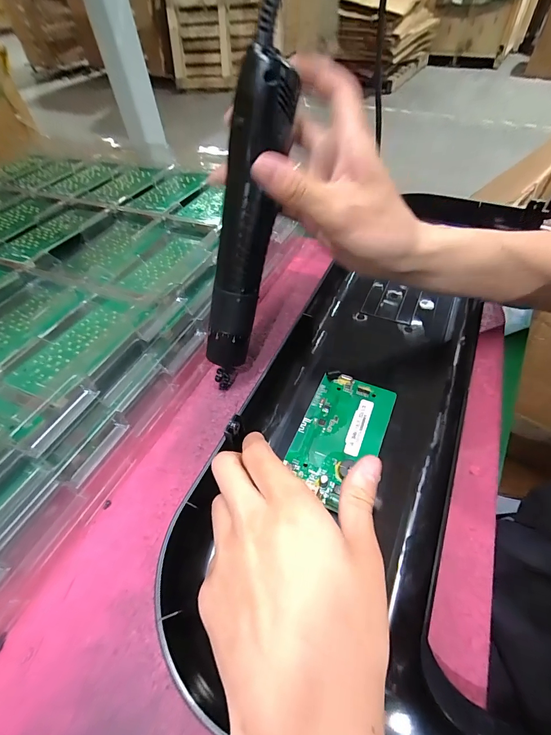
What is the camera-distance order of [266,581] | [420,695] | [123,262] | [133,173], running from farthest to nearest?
[133,173] > [123,262] > [420,695] > [266,581]

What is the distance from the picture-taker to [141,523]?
23.8cm

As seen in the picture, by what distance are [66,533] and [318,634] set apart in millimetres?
185

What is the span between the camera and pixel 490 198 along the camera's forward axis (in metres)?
0.817

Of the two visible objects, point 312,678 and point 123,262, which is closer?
point 312,678

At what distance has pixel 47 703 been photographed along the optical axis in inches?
7.25

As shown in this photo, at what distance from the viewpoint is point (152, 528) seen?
23.5 centimetres

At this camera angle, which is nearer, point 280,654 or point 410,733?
point 280,654

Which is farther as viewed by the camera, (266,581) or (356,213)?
(356,213)

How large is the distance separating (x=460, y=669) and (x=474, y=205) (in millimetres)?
415

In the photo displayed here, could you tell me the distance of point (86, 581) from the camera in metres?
0.217

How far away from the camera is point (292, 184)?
0.209 m

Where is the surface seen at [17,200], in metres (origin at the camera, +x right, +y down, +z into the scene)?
(-0.312, -0.202, 0.424)

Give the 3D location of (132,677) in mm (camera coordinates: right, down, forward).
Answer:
(-77, 167, 190)

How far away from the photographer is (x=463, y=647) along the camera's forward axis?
190 mm

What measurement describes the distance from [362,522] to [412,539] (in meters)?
0.065

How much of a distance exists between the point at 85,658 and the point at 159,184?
45.0 centimetres

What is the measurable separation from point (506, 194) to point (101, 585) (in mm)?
1001

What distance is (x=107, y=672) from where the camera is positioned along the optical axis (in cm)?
19.1

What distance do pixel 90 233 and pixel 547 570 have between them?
0.558 metres

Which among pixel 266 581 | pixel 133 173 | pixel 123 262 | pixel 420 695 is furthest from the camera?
pixel 133 173

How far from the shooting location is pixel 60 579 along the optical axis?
0.717 feet

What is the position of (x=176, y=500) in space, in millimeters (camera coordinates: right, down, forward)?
(-70, 93, 246)
